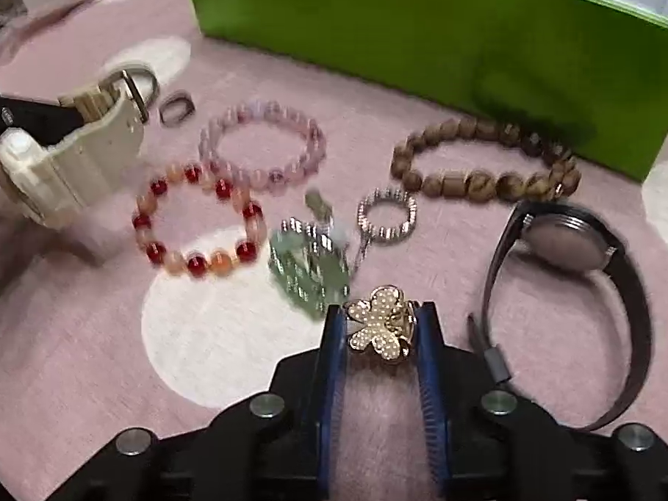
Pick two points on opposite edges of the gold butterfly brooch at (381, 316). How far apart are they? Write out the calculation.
True span: about 2.2 cm
Edge pixels: (381, 286), (381, 361)
Span in pixels = 361 - 286 = 75 px
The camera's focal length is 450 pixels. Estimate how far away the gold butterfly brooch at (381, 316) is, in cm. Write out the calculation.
Depth = focal length * true span / span in pixels = 450 * 2.2 / 75 = 13.2 cm
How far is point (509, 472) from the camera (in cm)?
6.2
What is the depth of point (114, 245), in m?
0.164
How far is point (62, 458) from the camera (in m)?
0.107
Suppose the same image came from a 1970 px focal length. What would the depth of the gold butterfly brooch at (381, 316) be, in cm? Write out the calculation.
Depth = focal length * true span / span in pixels = 1970 * 2.2 / 75 = 57.8 cm
